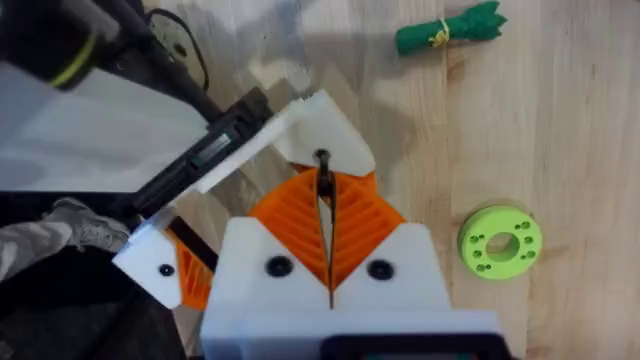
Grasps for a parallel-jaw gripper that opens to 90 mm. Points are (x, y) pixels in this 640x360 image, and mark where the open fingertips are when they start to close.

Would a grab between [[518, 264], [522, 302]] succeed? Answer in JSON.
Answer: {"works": false, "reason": "finger_hits_object"}

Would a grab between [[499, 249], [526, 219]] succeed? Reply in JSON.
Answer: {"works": false, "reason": "too_narrow"}

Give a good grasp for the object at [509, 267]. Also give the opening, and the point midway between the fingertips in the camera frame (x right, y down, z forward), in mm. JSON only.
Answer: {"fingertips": [[499, 236], [524, 203]], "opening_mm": 46, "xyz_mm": [213, 53, 416]}

